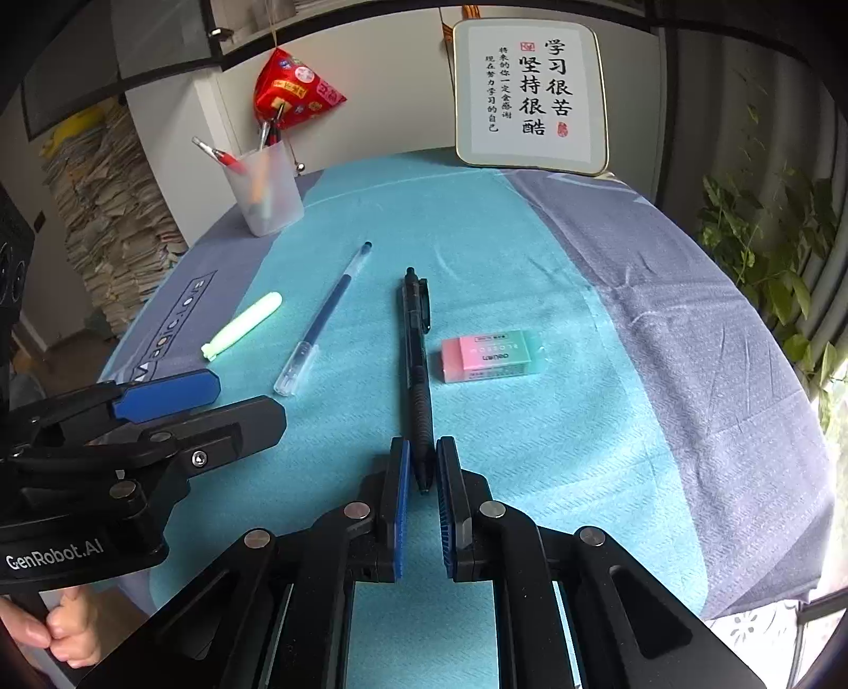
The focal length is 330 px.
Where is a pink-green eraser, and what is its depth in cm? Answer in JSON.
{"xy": [492, 352], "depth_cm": 14.5}
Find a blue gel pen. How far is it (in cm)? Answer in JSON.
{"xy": [324, 316], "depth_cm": 19.1}
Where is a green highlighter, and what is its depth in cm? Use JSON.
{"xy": [243, 324], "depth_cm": 19.3}
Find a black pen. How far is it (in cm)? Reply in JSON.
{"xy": [416, 367], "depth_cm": 14.9}
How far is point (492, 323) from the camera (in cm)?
16.9
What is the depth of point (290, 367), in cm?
16.6
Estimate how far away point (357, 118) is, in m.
0.555
